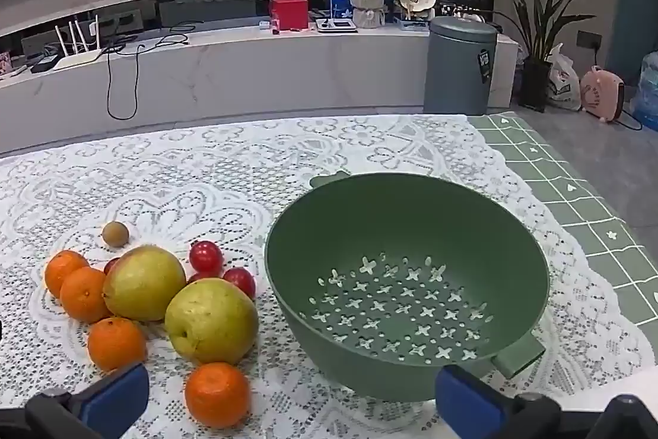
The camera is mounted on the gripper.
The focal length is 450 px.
I'd like to know the width of the orange seen at x=216, y=388. [centimetres]
Answer:
4.2 centimetres
Kindly provide the distance between the orange seen at x=216, y=388 and the colander seen at x=397, y=275. [centimetres]
Answer:
19.5 centimetres
I'd like the distance from the camera to the orange seen at x=216, y=388. [centimetres]
Answer:
27.2 centimetres
Estimate the camera's range to the colander. [centimetres]
Answer:
38.9 centimetres
